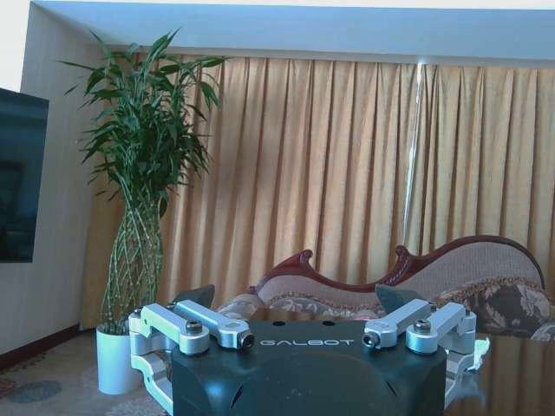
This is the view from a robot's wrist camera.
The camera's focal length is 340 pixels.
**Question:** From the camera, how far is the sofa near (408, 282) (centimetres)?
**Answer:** 200.9 cm from the camera.

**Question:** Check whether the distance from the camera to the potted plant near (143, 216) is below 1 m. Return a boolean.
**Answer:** False

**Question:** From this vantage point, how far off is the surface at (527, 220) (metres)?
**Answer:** Around 2.481 m.

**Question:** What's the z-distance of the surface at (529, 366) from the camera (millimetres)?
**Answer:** I'd estimate 663 mm.

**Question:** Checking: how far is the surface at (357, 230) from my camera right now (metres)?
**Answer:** About 2.590 m from the camera.

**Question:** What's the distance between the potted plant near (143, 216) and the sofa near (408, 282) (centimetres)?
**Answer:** Approximately 162.2 cm.

